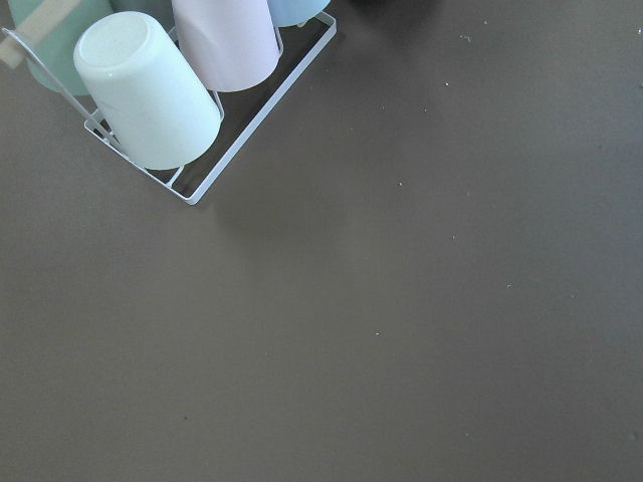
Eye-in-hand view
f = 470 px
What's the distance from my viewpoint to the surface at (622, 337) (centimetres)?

around 37.6 cm

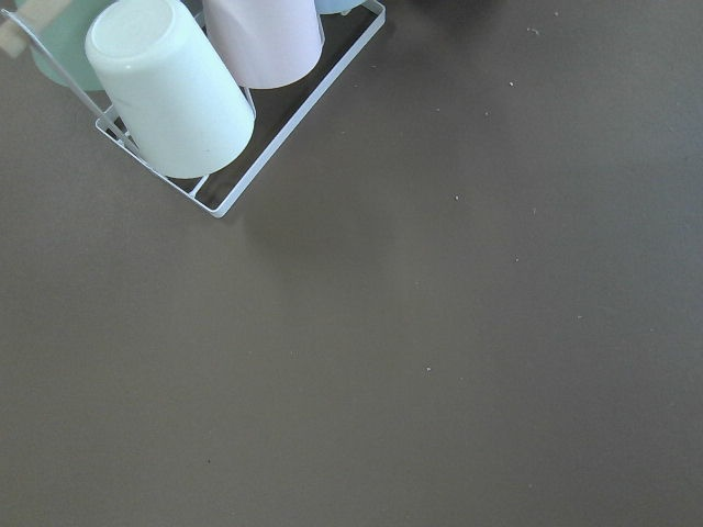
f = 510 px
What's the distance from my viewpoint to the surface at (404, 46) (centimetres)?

around 43.5 cm

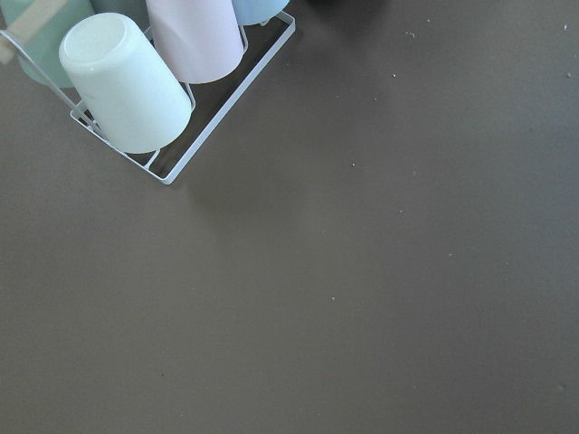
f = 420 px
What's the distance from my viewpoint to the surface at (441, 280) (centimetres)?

around 38.9 cm

